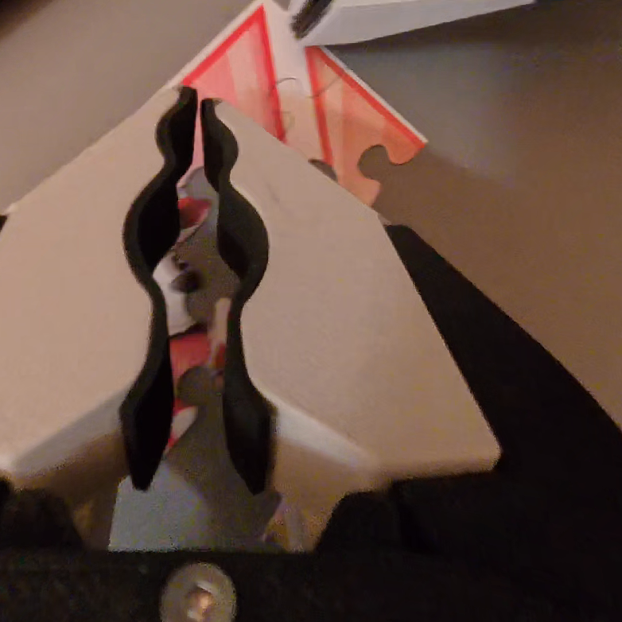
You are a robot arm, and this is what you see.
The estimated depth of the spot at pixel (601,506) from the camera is 72 millimeters.
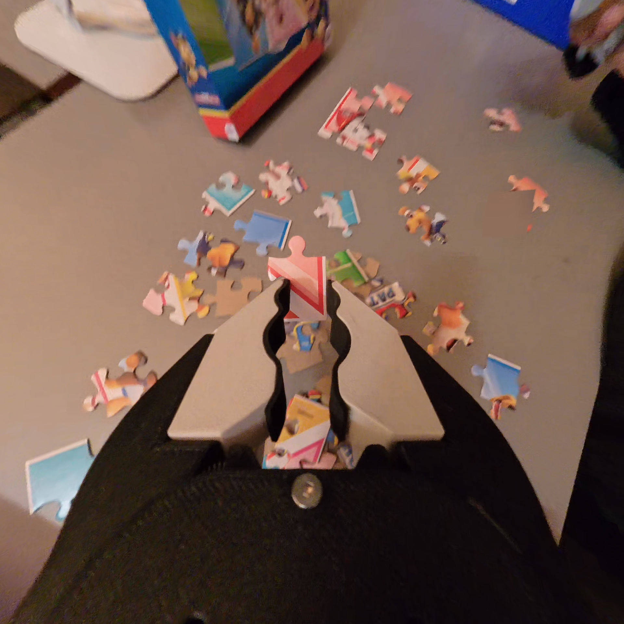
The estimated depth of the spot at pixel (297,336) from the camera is 220 millimeters.
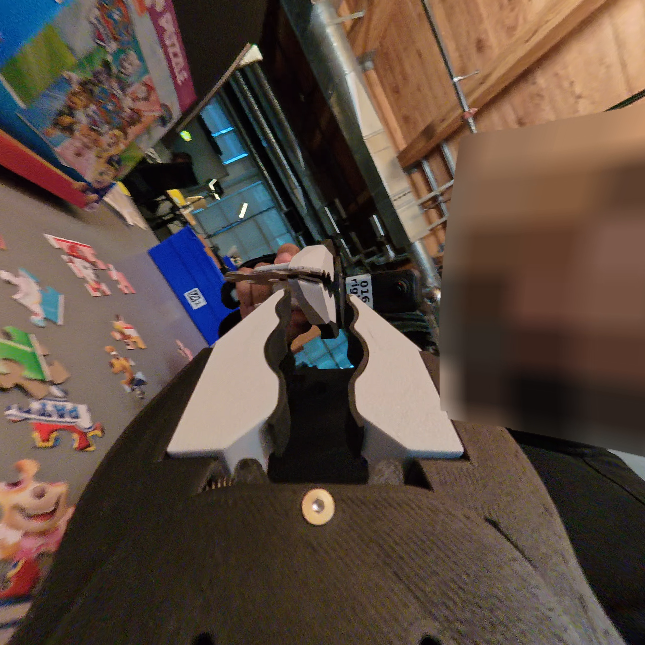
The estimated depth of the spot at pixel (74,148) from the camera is 265 millimeters.
